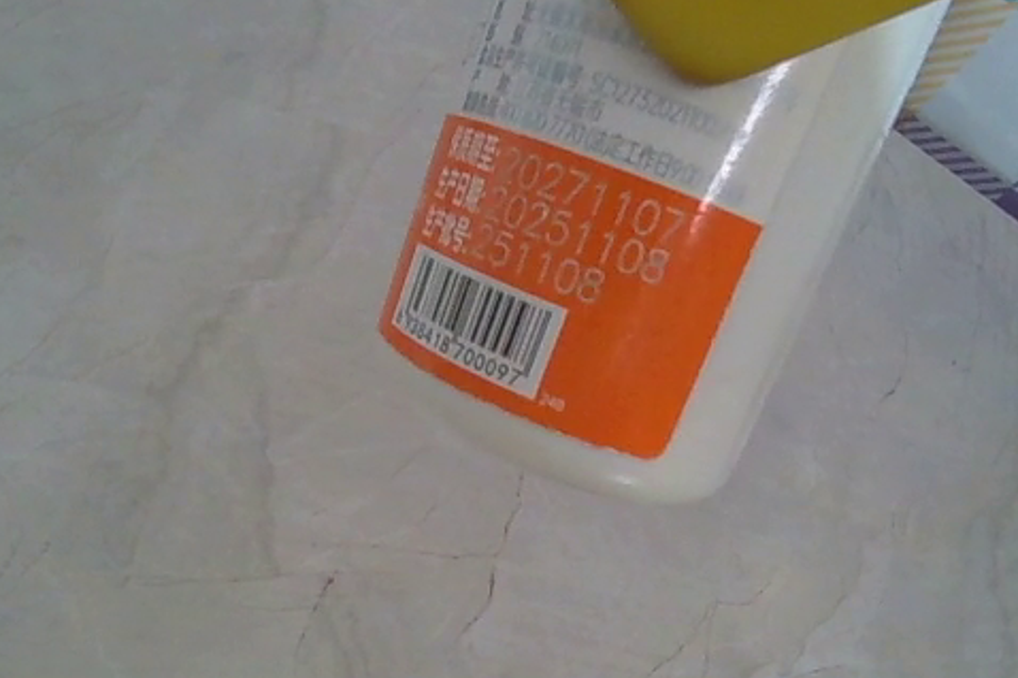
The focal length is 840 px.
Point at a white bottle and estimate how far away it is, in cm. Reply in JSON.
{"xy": [622, 237], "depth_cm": 7.2}
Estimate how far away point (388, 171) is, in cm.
35.6
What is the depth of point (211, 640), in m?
0.238
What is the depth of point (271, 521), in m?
0.262
